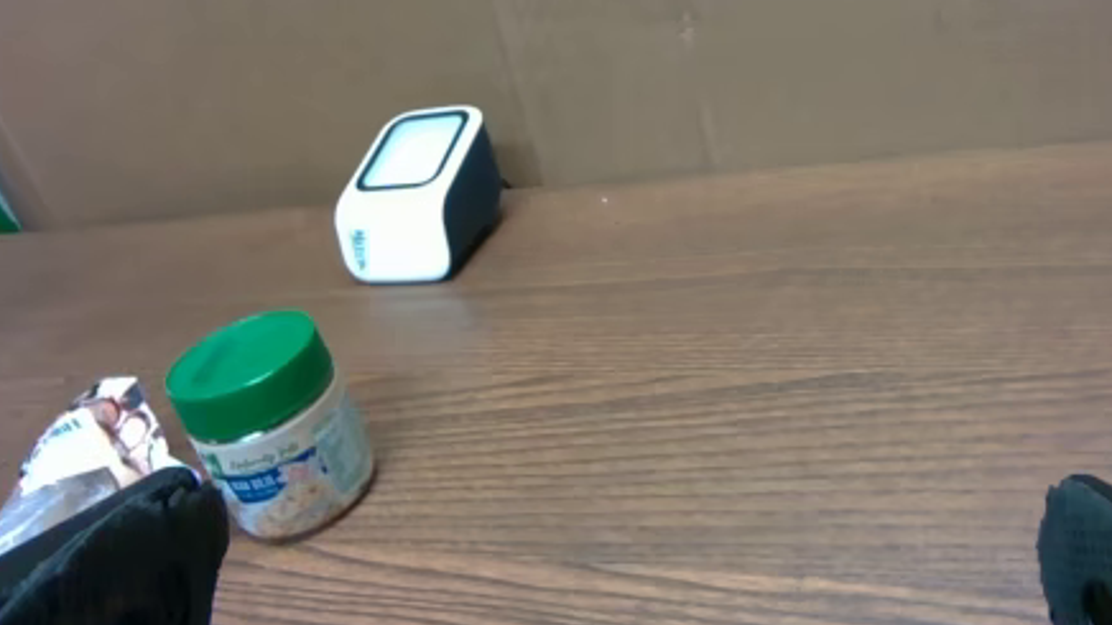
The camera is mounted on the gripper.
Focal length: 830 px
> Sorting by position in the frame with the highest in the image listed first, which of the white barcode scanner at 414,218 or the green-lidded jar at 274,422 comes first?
the white barcode scanner
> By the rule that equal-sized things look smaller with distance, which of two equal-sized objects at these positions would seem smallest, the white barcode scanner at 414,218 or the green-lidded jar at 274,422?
the white barcode scanner
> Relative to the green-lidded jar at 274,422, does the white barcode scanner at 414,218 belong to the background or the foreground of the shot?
the background
